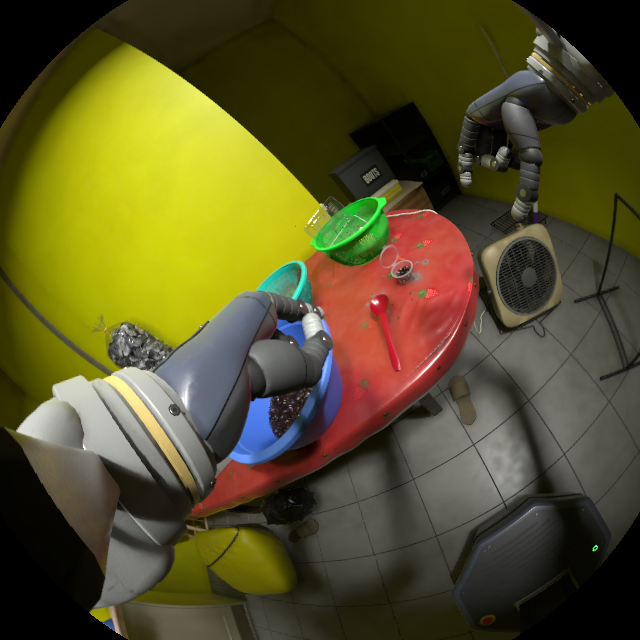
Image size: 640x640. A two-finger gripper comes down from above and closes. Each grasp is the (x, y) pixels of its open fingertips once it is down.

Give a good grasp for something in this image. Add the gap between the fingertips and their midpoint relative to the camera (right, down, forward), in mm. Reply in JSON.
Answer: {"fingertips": [[395, 283], [417, 269]], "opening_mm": 58, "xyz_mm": [186, -94, 455]}

